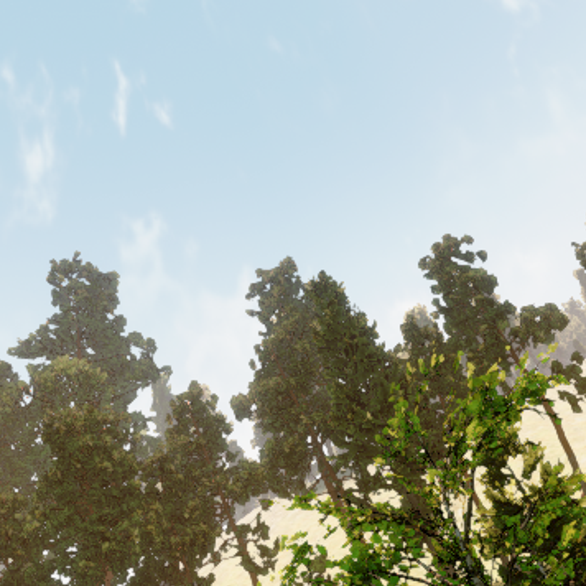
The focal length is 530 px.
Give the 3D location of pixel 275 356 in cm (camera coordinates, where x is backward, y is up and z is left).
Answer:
(-5627, -679, 161)

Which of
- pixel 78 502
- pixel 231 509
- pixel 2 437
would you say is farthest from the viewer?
pixel 2 437

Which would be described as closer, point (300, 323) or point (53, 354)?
point (300, 323)

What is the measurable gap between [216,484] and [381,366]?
1820cm

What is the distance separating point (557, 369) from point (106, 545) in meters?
38.4

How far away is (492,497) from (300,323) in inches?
1552

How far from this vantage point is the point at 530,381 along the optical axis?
14018 millimetres

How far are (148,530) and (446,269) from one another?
33.8m

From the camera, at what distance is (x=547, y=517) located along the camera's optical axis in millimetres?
16270

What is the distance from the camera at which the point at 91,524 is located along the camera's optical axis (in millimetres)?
42585

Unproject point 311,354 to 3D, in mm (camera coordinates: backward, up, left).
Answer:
(-60373, -7140, -2396)

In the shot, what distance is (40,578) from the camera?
134 feet

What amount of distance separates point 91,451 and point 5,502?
926 centimetres

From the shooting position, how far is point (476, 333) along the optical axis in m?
48.1

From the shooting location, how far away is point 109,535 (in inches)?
1627

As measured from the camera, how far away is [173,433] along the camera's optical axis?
55.3 meters

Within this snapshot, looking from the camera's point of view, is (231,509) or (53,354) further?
(53,354)

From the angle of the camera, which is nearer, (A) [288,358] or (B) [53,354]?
(A) [288,358]

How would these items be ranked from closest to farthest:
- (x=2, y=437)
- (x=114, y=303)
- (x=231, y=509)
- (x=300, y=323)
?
(x=231, y=509) < (x=300, y=323) < (x=2, y=437) < (x=114, y=303)

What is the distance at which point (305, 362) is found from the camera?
55.1 meters

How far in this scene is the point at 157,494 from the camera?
48838mm

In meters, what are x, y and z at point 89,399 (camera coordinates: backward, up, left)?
(-64.45, -12.58, 23.61)

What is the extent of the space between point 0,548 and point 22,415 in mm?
25519
